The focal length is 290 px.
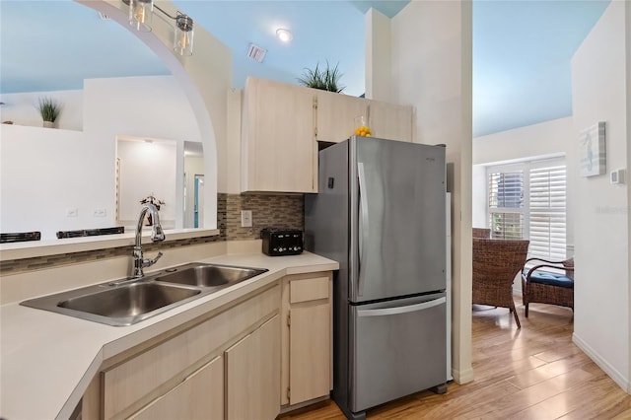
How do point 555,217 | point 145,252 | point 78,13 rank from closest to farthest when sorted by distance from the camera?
point 145,252 → point 78,13 → point 555,217

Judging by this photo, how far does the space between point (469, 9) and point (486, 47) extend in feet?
3.17

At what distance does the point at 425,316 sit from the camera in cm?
188

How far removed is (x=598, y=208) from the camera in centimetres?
236

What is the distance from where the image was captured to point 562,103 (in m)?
3.62

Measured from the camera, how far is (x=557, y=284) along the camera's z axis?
3301mm

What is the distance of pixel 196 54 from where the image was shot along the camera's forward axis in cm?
200

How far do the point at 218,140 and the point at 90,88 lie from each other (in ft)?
9.49

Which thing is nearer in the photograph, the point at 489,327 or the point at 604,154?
the point at 604,154

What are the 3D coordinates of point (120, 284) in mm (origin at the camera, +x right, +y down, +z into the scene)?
(-886, 339, 1309)

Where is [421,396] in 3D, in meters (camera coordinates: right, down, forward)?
(0.71, 1.26, 1.94)

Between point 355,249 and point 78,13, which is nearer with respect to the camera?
point 355,249

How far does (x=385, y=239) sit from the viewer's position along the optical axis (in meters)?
1.75

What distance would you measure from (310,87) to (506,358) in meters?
2.77

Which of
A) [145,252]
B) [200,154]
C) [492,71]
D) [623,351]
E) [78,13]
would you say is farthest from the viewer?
[200,154]

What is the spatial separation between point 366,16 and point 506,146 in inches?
129

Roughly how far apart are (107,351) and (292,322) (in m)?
1.08

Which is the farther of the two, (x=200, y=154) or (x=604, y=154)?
(x=200, y=154)

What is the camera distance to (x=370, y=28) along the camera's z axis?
2.73 metres

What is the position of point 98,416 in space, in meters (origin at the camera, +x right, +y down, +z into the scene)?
(-0.57, 0.54, 0.75)

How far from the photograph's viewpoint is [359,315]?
5.47ft

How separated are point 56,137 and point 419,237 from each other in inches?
176

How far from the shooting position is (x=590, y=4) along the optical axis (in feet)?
7.43
